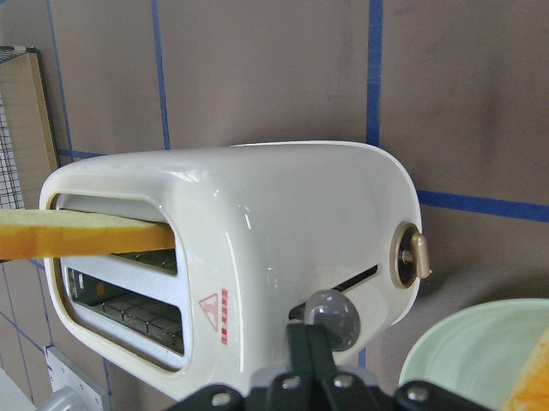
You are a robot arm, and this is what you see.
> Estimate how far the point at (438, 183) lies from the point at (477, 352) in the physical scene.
116 mm.
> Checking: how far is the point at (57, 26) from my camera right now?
537 mm.
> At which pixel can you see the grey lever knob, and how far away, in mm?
(331, 316), 151 mm
